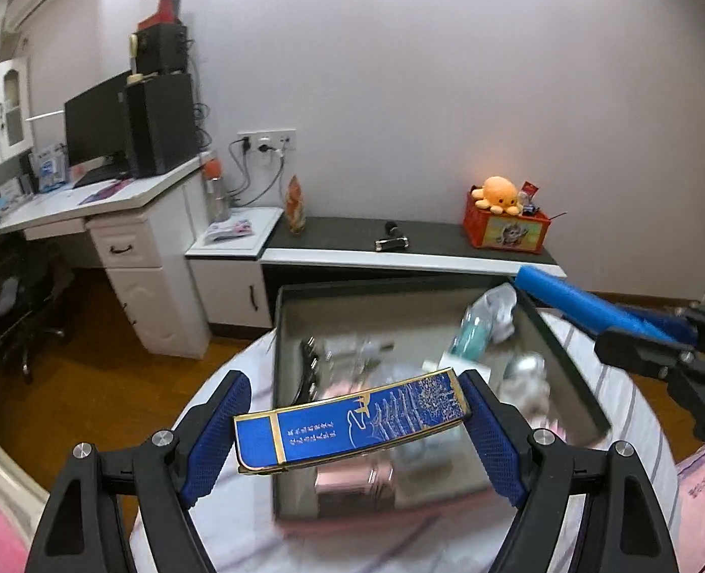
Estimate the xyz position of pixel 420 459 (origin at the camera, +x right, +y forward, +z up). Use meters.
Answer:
(0.051, 0.201, -0.128)

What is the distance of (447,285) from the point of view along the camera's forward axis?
1.142ft

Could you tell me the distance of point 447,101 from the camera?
1.022m

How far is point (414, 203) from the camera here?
1.287 metres

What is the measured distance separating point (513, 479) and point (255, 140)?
133.2cm

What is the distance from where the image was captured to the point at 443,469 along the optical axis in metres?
0.220

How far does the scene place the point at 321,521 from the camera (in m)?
0.148

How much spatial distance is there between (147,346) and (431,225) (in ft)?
4.485

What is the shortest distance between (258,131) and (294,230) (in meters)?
0.450

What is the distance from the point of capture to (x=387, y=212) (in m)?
1.317

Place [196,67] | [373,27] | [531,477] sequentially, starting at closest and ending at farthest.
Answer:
[531,477] < [373,27] < [196,67]

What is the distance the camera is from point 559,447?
0.207 ft

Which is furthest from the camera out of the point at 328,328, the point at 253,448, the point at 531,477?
the point at 328,328

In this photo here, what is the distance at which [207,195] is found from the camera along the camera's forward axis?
45.31 inches

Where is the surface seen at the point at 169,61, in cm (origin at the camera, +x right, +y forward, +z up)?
(-65.2, 75.2, 81.3)

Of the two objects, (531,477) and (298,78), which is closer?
(531,477)

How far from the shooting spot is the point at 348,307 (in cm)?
34.3

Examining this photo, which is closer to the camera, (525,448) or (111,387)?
(525,448)

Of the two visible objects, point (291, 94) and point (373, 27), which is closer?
point (373, 27)

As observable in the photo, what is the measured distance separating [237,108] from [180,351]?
3.421ft

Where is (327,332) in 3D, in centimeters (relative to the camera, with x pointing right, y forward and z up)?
(-2.8, 34.7, -5.2)

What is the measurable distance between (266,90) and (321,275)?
30.58 inches

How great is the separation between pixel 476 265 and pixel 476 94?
68.8 centimetres
